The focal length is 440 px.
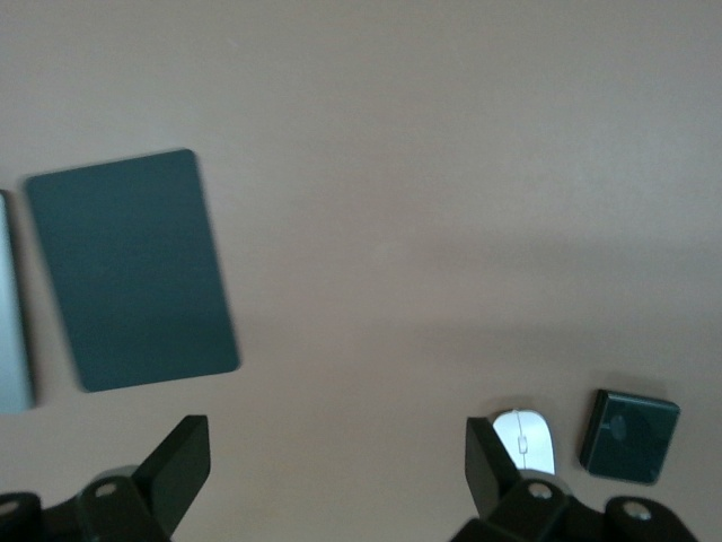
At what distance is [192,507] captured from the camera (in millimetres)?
438

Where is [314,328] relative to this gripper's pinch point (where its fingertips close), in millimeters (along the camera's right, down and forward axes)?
(-37, -14, 244)

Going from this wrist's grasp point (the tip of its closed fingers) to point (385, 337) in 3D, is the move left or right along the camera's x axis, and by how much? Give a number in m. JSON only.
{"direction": "right", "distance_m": 0.030}

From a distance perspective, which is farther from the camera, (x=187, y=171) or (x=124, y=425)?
(x=124, y=425)

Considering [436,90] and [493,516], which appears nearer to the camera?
[493,516]

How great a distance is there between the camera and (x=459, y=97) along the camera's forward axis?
0.375m

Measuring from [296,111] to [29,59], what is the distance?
0.230 metres

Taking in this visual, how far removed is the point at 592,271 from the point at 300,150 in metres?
0.286

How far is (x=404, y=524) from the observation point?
44.1cm

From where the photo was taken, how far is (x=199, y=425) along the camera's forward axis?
5.64 inches

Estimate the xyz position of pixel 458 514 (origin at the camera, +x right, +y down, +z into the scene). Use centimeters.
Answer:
(9.5, 24.1, 44.0)

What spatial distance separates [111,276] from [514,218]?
0.371 meters

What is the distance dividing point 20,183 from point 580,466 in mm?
590

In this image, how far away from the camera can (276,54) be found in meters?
0.369

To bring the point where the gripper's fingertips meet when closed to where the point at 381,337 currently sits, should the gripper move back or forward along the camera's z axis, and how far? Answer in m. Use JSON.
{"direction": "forward", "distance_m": 0.245}

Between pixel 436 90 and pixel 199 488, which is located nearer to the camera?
pixel 199 488

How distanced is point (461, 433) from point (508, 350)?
93 millimetres

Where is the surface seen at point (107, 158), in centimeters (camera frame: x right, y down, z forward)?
(-22.6, -10.3, 38.2)

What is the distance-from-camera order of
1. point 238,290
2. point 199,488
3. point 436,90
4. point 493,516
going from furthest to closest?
point 238,290 → point 436,90 → point 199,488 → point 493,516

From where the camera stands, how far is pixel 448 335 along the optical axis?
1.343 feet

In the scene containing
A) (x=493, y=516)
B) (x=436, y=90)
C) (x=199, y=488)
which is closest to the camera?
(x=493, y=516)

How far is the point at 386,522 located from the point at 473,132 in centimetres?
38.6

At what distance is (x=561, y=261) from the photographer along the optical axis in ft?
1.306

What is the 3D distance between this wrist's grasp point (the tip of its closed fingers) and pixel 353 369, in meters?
0.252

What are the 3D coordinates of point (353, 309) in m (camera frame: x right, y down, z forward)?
(-0.010, 0.031, 0.405)

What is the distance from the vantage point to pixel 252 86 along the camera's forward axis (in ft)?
1.225

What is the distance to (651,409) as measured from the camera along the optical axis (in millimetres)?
408
